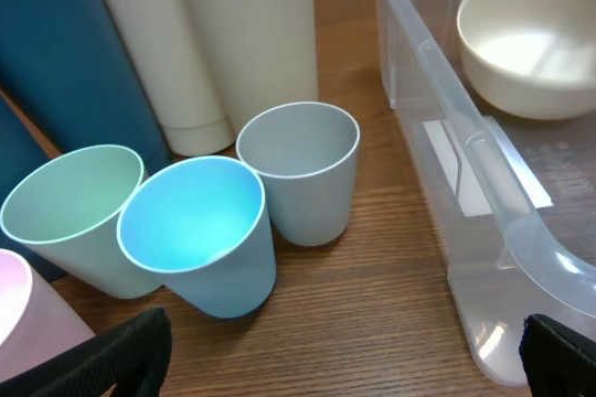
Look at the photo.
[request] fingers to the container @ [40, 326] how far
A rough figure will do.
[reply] Looks like 0.15 m.
